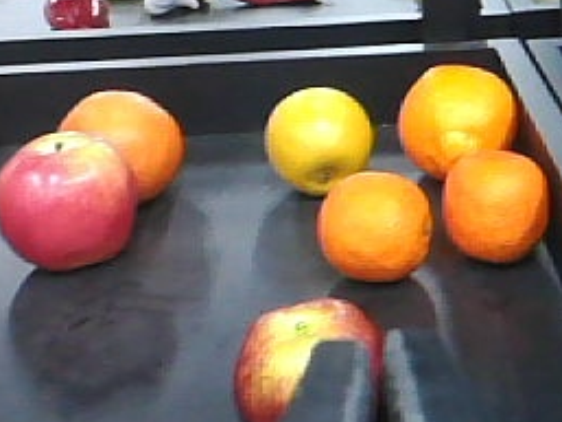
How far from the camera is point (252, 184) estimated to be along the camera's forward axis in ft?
2.942

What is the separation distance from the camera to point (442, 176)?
2.757 feet

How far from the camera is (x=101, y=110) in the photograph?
84.2 cm

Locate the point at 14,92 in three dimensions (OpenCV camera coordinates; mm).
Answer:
(-241, -108, 1002)

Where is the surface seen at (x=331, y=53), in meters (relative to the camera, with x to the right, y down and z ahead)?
(0.045, -0.144, 0.980)

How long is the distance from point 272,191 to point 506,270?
233 mm

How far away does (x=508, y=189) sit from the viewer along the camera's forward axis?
0.698 metres

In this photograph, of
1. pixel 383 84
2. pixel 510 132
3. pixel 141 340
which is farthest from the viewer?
pixel 383 84

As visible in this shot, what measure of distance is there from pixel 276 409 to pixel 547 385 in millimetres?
174

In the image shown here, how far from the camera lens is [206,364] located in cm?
65.2

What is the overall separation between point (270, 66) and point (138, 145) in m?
0.196

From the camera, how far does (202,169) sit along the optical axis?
93.6 cm

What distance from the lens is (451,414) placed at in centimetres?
9.7

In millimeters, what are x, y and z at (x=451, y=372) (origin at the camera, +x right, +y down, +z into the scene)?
(17, 16, 106)

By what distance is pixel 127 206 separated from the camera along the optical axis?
768 millimetres

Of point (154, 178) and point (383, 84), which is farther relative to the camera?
point (383, 84)

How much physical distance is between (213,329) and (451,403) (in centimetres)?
59.5

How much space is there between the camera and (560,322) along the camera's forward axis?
66.0cm

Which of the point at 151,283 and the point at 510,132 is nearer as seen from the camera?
the point at 151,283

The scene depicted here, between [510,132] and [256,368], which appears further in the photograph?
[510,132]

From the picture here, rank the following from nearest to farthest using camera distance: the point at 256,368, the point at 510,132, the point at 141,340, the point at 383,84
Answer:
the point at 256,368, the point at 141,340, the point at 510,132, the point at 383,84

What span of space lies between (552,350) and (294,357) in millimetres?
194

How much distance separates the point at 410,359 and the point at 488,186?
605mm
